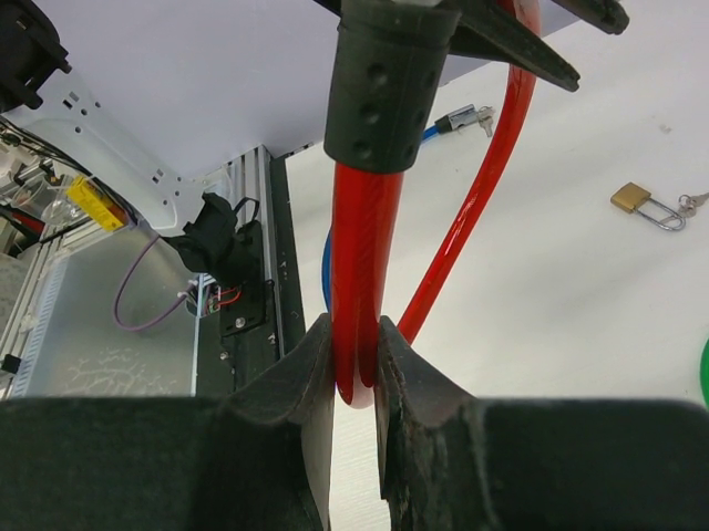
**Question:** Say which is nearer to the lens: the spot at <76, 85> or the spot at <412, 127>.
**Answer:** the spot at <412, 127>

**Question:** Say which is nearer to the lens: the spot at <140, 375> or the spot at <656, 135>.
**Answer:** the spot at <656, 135>

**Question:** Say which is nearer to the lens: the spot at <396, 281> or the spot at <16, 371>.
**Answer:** the spot at <396, 281>

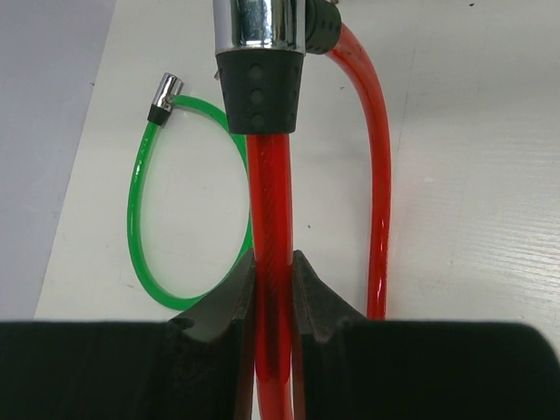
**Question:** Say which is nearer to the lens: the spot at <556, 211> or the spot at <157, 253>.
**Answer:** the spot at <556, 211>

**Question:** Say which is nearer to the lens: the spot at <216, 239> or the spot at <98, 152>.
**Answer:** the spot at <216, 239>

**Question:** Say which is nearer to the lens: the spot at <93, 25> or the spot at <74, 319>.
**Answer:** the spot at <74, 319>

